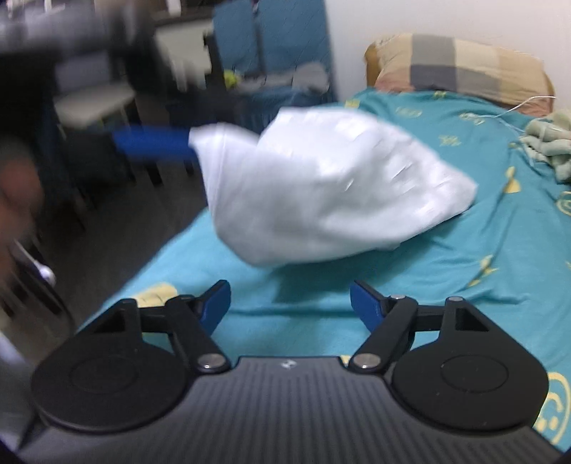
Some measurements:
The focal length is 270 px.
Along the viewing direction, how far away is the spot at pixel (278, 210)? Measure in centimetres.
17.9 centimetres or so.
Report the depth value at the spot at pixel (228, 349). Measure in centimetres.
That's 20.6 centimetres.
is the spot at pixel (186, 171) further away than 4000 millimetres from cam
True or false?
false
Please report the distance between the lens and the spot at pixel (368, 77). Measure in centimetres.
98.2 centimetres or so.
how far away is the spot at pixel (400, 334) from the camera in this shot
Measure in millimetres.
Somewhere near 66 millimetres.
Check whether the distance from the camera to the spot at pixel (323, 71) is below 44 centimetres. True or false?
false
